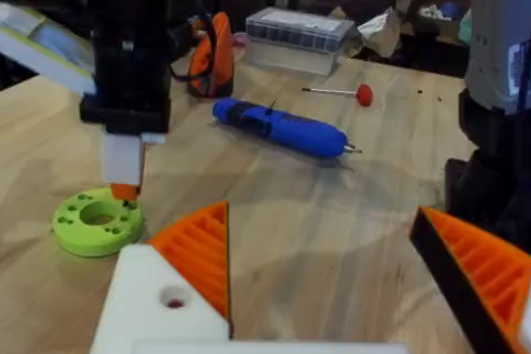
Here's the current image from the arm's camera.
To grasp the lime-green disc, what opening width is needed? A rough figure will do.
roughly 8 cm
